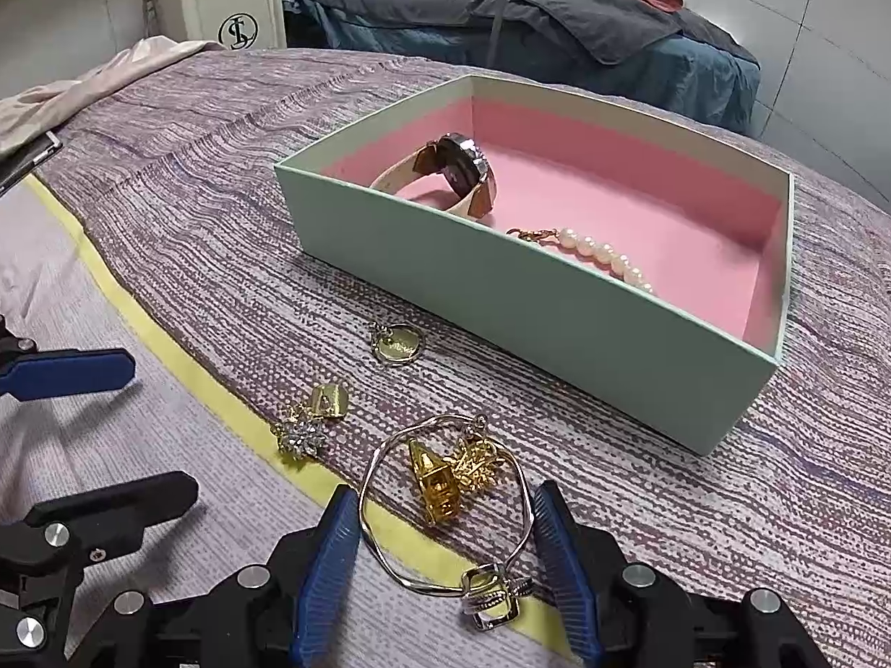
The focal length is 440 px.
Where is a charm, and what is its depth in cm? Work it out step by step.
Position in the image: (399, 344)
Edge pixels: (371, 344), (423, 344)
Apparent size = 423 - 371 = 52 px
Actual size ~ 2.0 cm
Distance = focal length * actual size / apparent size = 440 * 2.0 / 52 = 16.9 cm
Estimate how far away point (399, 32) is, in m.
0.907
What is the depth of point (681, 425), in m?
0.122
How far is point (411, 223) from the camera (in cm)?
13.7
